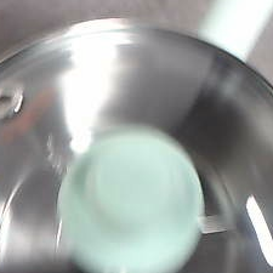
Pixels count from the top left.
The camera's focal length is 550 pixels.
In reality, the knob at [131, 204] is 4.8 cm wide.
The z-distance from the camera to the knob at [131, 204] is 16.8 cm.
